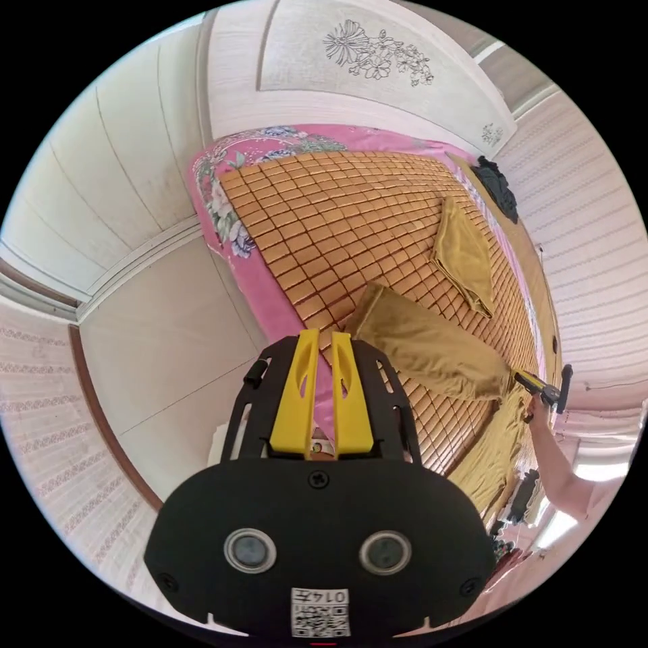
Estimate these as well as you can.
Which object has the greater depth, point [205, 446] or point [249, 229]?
point [205, 446]

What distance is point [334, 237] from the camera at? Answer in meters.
Roughly 0.309 m.

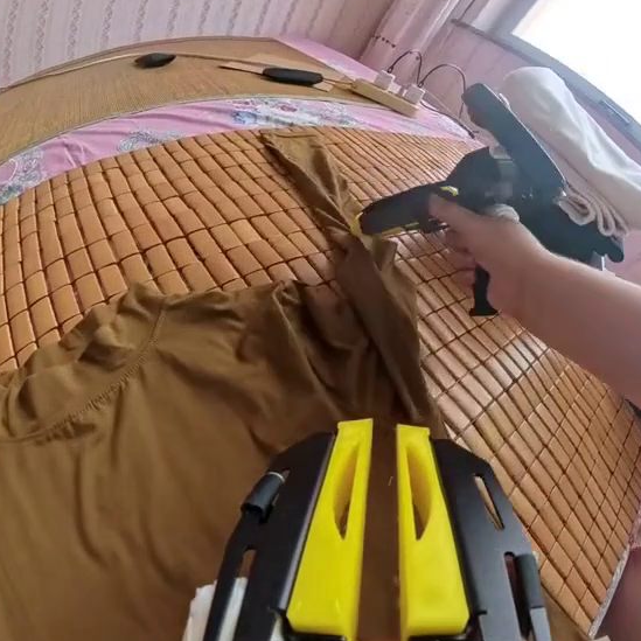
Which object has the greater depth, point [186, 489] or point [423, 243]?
point [423, 243]

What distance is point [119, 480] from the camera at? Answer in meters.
Roughly 0.193 m.

